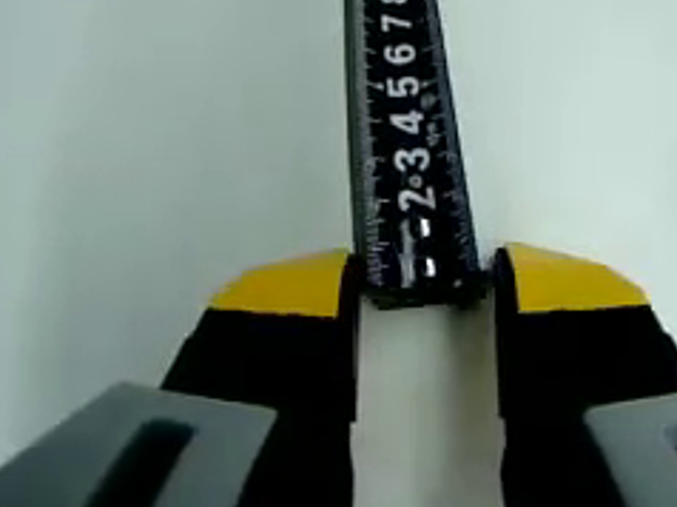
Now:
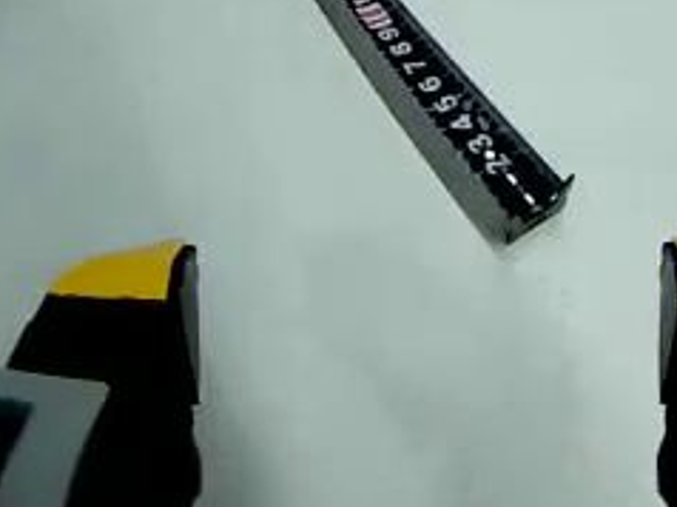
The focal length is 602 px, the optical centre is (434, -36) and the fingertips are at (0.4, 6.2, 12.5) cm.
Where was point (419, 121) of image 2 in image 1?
[360, 96]
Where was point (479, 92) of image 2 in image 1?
[448, 88]
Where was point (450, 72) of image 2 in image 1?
[432, 48]
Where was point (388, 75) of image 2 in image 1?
[358, 25]
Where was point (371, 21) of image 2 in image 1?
out of view
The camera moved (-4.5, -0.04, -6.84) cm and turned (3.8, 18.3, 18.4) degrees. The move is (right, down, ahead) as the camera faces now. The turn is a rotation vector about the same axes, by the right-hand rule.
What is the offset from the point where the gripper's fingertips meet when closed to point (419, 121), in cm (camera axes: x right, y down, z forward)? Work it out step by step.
Same point in image 1: (360, 96)
Lens distortion: small
Corrected for the turn = (360, 96) rotated by (-3.8, -18.3, -18.4) degrees = (209, 203)
Parallax in x = 209 - 419 = -210 px
Pixels from centre = 209 - 434 = -225 px
Depth = (focal length * move right - pixels from centre * move ahead) / parallax = (602 * (-4.5) - (-225) * (-6.84)) / (-210) = (-2709 - 1539) / (-210) = -4248 / (-210) = 20.2 cm
Right of the camera = (x - centre x) * depth / focal length = (419 - 434) * 20.2 / 602 = -0.5 cm
Down from the camera = (y - centre y) * depth / focal length = (121 - (-36)) * 20.2 / 602 = 5.3 cm
From the fingertips = (right, down, depth) - fingertips = (-0.5, 5.3, 20.2) - (0.4, 6.2, 12.5) = (-0.9, -0.9, 7.7) cm
Between the fingers? no
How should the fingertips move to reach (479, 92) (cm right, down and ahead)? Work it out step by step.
Same point in image 1: (448, 88)
Lens distortion: small
Corrected for the turn = (448, 88) rotated by (-3.8, -18.3, -18.4) degrees = (301, 155)
Parallax in x = 301 - 479 = -178 px
Pixels from centre = 301 - 434 = -133 px
Depth = (focal length * move right - pixels from centre * move ahead) / parallax = (602 * (-4.5) - (-133) * (-6.84)) / (-178) = (-2709 - 909.72) / (-178) = -3618.72 / (-178) = 20.3 cm
Right of the camera = (x - centre x) * depth / focal length = (479 - 434) * 20.3 / 602 = 1.5 cm
Down from the camera = (y - centre y) * depth / focal length = (92 - (-36)) * 20.3 / 602 = 4.3 cm
From the fingertips = (right, down, depth) - fingertips = (1.5, 4.3, 20.3) - (0.4, 6.2, 12.5) = (1.1, -1.9, 7.8) cm
Between the fingers? no
